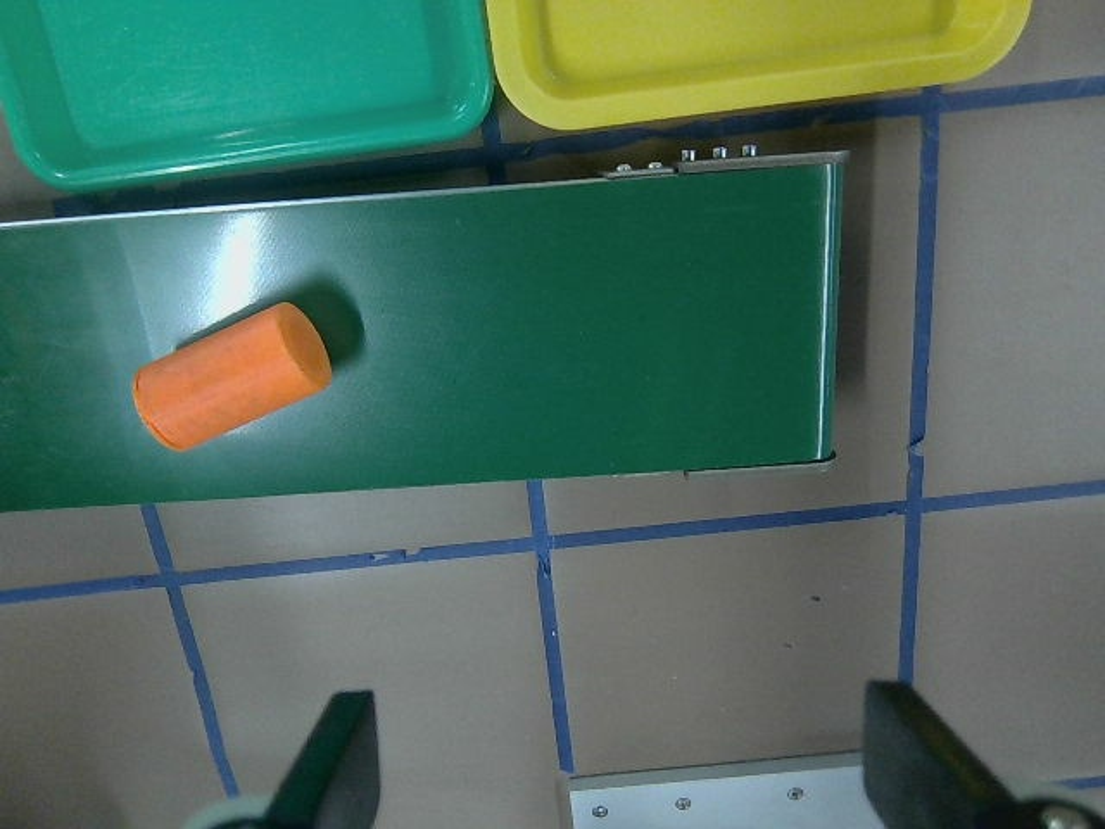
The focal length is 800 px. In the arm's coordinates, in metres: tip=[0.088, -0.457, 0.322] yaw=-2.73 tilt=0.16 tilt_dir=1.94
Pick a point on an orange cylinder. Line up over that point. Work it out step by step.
Orange cylinder: at (266, 361)
Where the gripper would land: (583, 392)
Error right in the picture: about -0.150 m
Error up in the picture: about 0.025 m
Picture right, in the arm's axes = (cos(yaw), sin(yaw)) = (cos(-2.73), sin(-2.73)) = (-0.916, -0.400)
Picture up, in the arm's axes = (-sin(yaw), cos(yaw)) = (0.400, -0.916)
Move = error right * picture right + error up * picture up = -0.150 * (-0.916, -0.400) + 0.025 * (0.400, -0.916) = (0.147, 0.037) m
Target = tip + move = (0.088, -0.457) + (0.147, 0.037) = (0.235, -0.420) m
Distance to move = sqrt(0.147^2 + 0.037^2) = 0.152 m
Lined up to begin with (within 0.02 m)? 0.152 >= 0.02, so no
